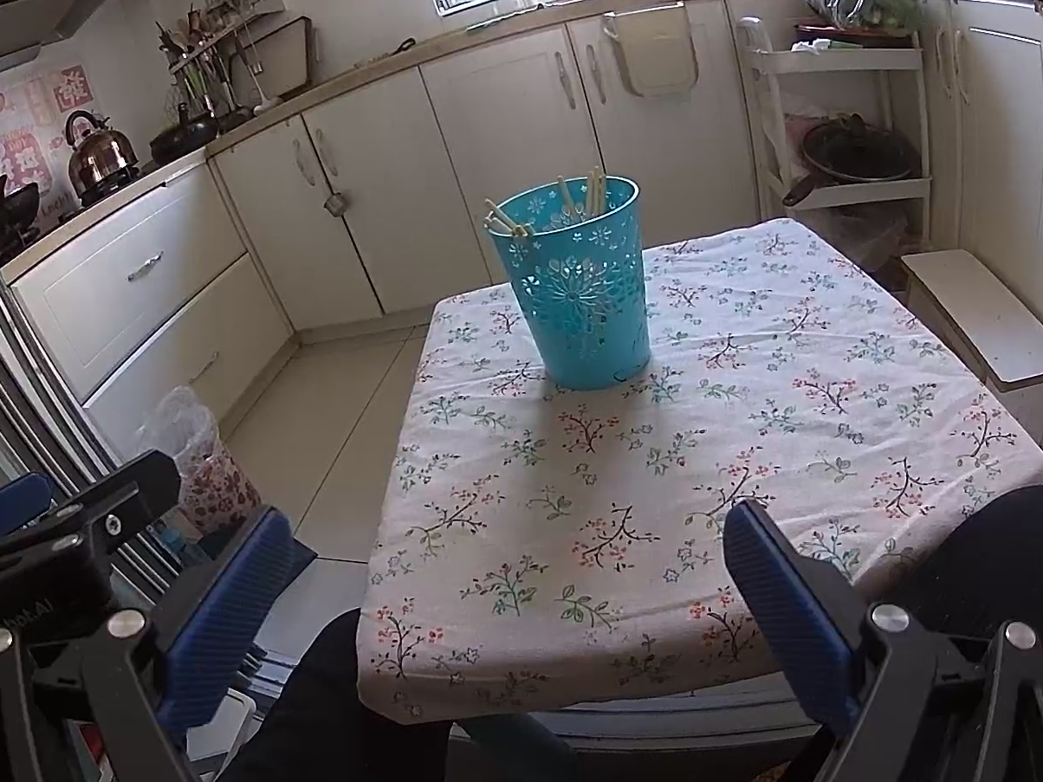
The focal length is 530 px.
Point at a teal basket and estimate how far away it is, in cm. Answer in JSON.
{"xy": [578, 276], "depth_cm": 40.6}
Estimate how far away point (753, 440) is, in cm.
36.6
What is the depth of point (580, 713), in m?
0.59
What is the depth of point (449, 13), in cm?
150.2
